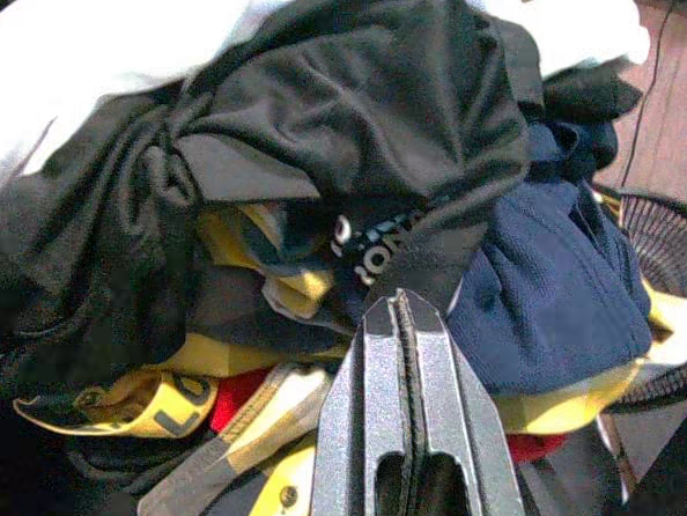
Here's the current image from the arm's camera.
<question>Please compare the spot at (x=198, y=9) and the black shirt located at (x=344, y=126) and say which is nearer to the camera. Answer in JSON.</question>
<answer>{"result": "black shirt located at (x=344, y=126)"}</answer>
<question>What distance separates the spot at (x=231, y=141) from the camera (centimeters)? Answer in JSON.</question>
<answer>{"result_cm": 17.0}</answer>
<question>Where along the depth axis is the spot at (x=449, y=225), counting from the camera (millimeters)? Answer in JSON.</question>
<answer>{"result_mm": 153}</answer>
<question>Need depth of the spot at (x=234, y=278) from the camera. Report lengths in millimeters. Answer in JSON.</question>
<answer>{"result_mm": 212}</answer>
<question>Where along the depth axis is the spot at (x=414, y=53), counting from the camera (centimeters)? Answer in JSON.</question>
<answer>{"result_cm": 16.3}</answer>
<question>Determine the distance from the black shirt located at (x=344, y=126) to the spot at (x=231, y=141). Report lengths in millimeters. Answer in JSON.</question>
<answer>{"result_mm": 42}</answer>
